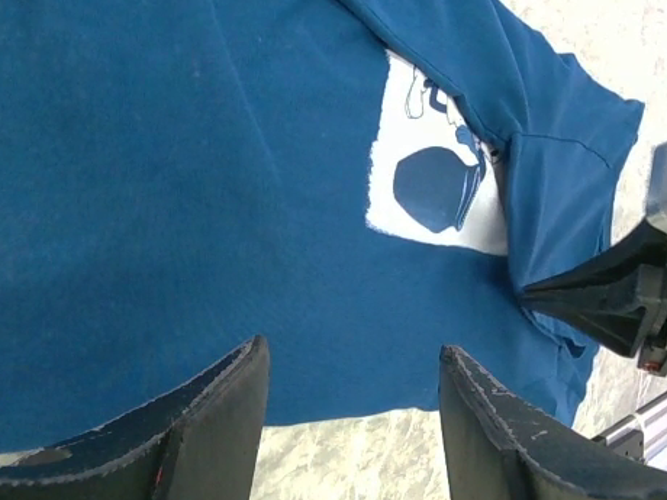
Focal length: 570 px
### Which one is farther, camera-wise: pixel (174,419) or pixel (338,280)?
pixel (338,280)

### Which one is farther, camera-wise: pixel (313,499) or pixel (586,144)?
pixel (586,144)

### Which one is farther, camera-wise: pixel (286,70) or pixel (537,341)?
pixel (537,341)

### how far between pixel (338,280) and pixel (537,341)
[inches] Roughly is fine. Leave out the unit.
8

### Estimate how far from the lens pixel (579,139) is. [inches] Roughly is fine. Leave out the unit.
20

